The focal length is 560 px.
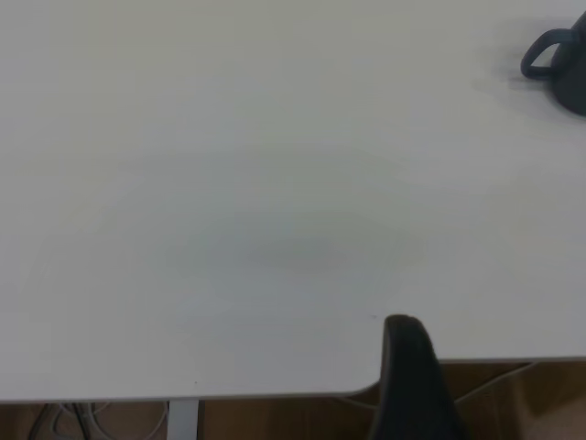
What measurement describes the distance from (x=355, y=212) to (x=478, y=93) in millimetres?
188

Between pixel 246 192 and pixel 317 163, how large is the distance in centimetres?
7.4

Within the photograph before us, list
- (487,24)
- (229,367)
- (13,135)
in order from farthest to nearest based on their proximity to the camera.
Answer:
1. (487,24)
2. (13,135)
3. (229,367)

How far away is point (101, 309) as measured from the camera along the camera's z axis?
0.473 metres

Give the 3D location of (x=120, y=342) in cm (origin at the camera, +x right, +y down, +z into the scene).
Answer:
(-14.6, 9.5, 46.2)

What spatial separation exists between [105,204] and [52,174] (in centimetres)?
6.1

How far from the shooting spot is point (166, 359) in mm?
457

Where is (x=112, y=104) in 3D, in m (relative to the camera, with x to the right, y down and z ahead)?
(-0.184, -0.121, 0.557)

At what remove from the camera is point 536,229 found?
0.513 meters

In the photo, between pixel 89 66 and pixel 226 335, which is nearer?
pixel 226 335

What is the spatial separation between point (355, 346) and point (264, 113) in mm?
246

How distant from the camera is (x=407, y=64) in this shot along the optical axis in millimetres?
587

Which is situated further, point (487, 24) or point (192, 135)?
point (487, 24)

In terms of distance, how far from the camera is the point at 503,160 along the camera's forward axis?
542 mm

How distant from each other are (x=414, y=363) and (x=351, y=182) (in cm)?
43.4

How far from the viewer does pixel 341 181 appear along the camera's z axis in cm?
52.8

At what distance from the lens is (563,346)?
47.0cm

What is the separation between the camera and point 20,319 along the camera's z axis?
468 mm

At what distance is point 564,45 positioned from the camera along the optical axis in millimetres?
520

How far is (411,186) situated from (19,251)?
355 millimetres

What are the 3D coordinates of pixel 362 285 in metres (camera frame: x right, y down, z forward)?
(0.055, 0.051, 0.487)

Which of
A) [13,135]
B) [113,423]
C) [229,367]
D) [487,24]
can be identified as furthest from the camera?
[113,423]

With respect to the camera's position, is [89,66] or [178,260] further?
[89,66]
